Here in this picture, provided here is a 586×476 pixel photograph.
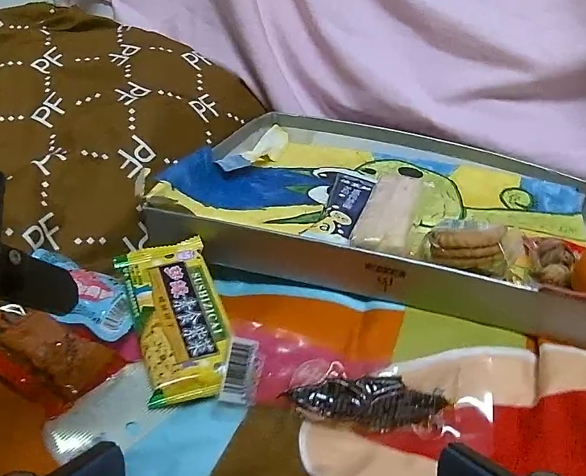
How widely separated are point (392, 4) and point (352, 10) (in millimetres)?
47

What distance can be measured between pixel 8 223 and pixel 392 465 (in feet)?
0.943

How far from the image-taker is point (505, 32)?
0.484 meters

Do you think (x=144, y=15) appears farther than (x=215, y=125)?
Yes

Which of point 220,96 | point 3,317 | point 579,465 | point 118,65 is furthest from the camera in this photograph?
point 220,96

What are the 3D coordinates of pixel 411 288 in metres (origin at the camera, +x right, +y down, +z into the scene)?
(0.070, 0.029, 0.283)

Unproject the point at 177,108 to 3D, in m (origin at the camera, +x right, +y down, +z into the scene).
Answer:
(-0.100, -0.116, 0.416)

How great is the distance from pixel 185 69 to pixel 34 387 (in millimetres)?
334

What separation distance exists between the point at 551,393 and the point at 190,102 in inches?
14.62

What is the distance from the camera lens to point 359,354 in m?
0.270

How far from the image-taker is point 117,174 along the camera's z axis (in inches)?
14.16

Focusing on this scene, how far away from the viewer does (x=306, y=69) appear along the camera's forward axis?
54.1 cm

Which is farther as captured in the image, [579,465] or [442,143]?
[442,143]

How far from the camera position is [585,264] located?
0.842 ft

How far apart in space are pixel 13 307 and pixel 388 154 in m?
0.382

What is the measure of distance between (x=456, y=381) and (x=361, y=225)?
11.5 centimetres

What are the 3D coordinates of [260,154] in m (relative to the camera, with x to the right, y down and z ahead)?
(-0.031, -0.083, 0.480)

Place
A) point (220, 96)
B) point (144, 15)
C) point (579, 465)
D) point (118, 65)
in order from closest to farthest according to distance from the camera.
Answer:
point (579, 465) → point (118, 65) → point (220, 96) → point (144, 15)

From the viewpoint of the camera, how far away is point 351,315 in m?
0.292

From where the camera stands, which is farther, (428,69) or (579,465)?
(428,69)

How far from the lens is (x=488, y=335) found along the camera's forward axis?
27.2 centimetres

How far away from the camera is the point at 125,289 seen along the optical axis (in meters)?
0.280

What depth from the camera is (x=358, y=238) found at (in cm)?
29.9
